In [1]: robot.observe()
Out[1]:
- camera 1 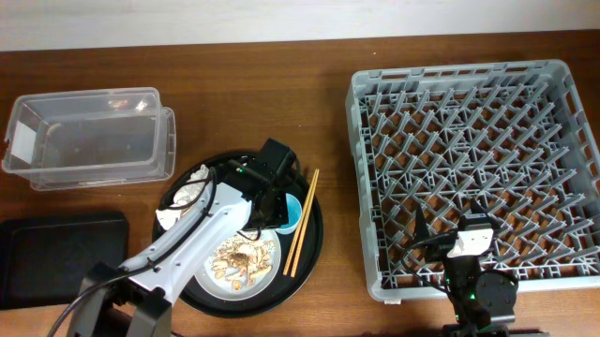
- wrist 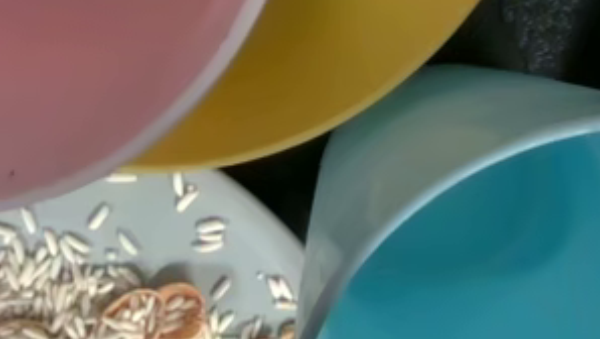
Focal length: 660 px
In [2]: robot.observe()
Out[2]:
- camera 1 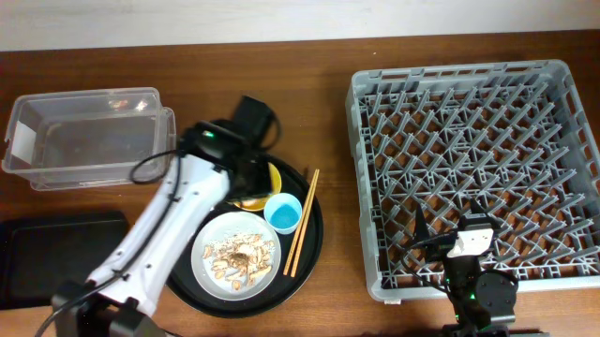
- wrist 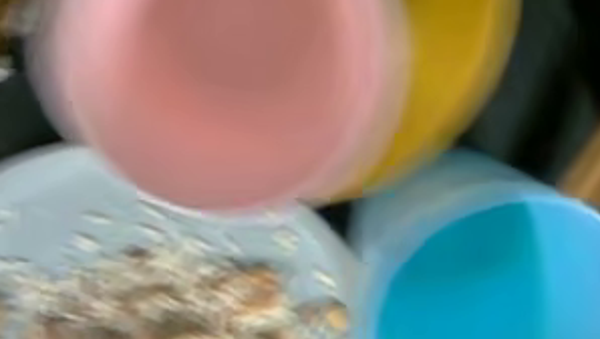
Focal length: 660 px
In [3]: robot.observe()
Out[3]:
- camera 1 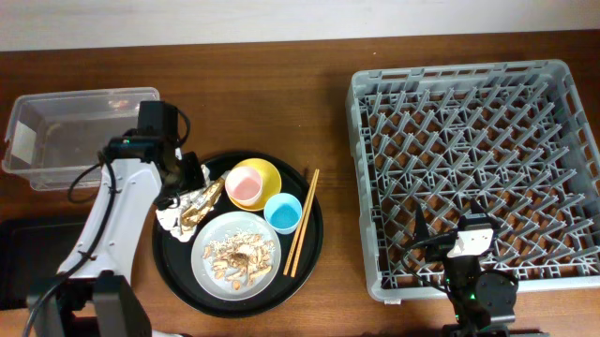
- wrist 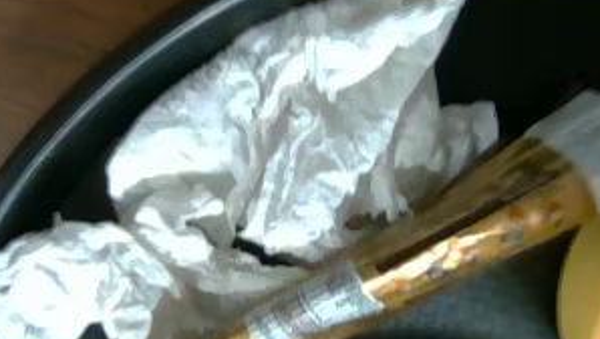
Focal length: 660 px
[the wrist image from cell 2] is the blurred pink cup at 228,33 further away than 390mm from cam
no
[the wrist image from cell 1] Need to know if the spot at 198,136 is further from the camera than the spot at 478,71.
no
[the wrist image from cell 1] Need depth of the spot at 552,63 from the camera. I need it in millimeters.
151
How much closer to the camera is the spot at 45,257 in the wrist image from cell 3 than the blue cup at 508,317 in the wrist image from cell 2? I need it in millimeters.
48
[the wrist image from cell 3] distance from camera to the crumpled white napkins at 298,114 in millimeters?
165
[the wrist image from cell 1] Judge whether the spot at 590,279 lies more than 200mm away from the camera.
no
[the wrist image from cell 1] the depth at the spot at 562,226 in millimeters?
148
